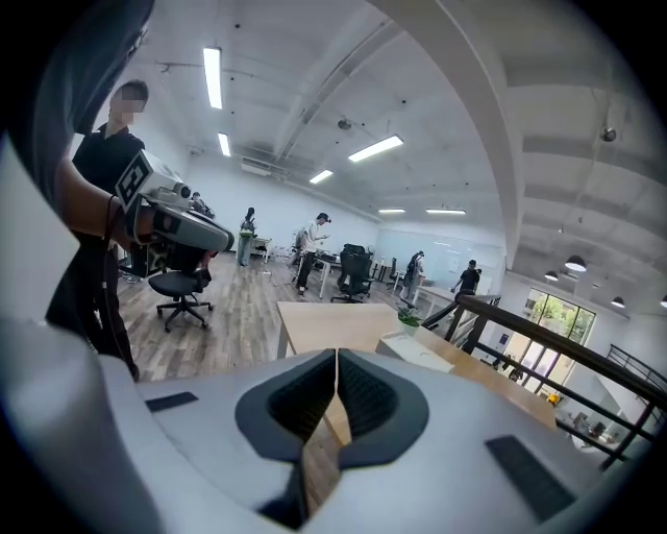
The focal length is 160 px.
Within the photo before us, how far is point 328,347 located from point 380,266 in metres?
5.75

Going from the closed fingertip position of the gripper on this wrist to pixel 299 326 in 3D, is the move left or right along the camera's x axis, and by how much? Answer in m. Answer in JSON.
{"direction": "left", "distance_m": 0.145}

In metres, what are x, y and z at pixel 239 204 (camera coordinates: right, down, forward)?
(-3.167, -2.125, 4.454)

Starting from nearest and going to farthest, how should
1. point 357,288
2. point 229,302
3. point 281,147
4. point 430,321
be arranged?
1. point 430,321
2. point 229,302
3. point 357,288
4. point 281,147

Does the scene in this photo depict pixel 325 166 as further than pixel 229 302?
Yes

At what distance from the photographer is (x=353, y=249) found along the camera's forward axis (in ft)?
8.55

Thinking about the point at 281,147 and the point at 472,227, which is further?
the point at 472,227

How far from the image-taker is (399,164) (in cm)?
382.0

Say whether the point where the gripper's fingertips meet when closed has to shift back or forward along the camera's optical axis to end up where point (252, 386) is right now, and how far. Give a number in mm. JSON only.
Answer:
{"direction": "back", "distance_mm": 53}

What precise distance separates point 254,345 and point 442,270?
585.2 centimetres

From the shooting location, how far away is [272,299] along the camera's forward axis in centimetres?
250.8

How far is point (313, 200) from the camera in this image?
5.48 m

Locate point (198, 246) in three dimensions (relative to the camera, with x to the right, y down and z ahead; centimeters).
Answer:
(-16.4, -2.8, 15.1)

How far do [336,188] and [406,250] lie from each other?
145.74 inches

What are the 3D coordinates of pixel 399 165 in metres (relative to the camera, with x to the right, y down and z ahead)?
(1.826, -3.013, 3.863)

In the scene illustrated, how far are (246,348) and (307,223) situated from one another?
2477 millimetres

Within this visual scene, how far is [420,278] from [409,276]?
0.47m

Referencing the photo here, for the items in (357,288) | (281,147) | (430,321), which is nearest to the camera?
(430,321)

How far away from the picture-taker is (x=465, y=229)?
4.50 m

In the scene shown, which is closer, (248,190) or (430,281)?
(248,190)

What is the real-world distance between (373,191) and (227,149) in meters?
5.43

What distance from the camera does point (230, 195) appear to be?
4275 mm

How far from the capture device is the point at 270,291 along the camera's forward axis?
2803mm

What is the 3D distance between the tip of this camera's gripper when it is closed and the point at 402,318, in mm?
664

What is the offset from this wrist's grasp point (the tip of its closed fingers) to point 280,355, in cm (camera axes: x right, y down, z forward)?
(-31.4, 44.1, 71.5)

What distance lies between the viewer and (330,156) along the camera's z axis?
13.932 feet

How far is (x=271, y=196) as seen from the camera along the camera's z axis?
15.956 ft
